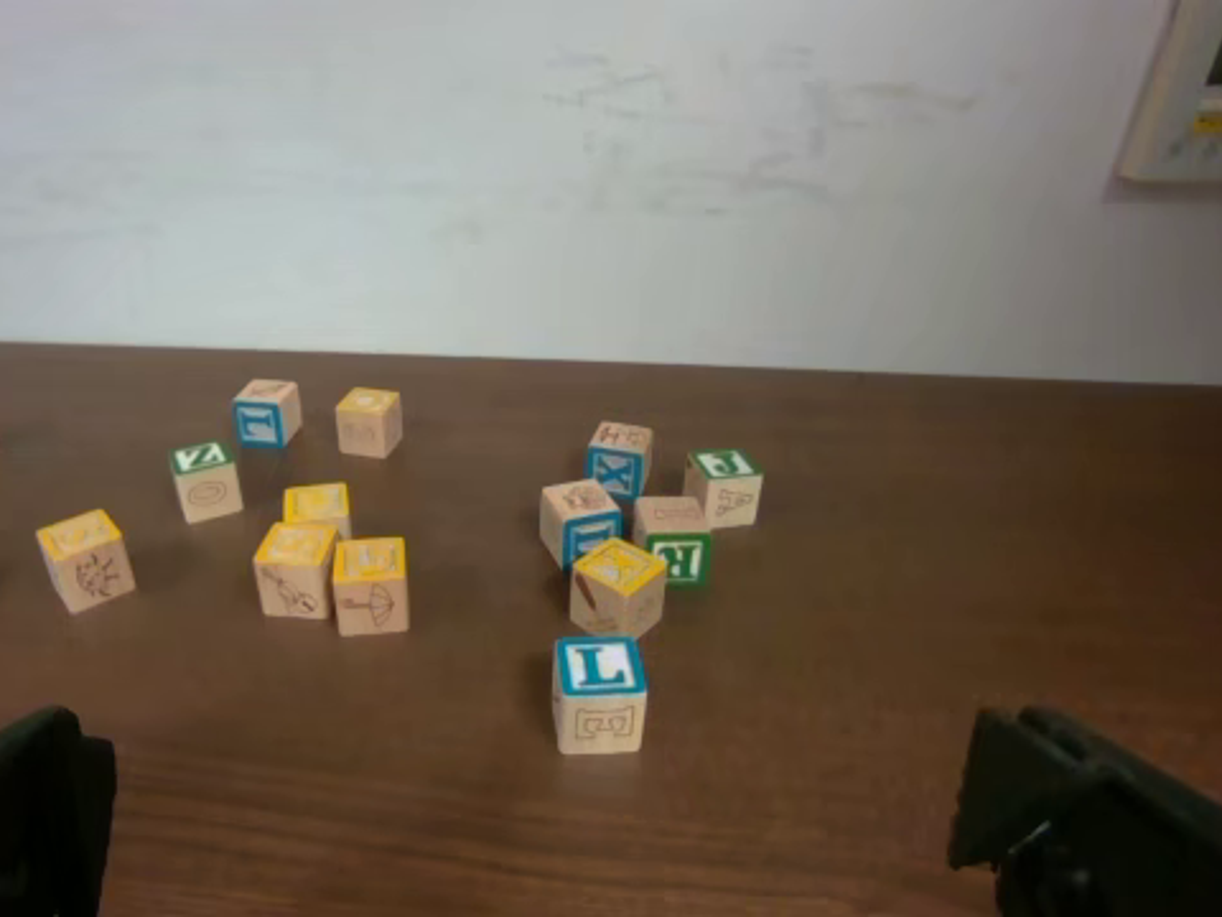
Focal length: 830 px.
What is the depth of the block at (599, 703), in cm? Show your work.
Real size ≈ 4.2 cm
Edge pixels: (599, 638), (599, 752)
Size in pixels = 752 - 638 = 114 px
Depth = focal length · real size / size in pixels = 830 · 4.2 / 114 = 30.6 cm
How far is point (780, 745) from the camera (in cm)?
30.9
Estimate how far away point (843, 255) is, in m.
0.569
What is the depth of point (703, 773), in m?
0.299
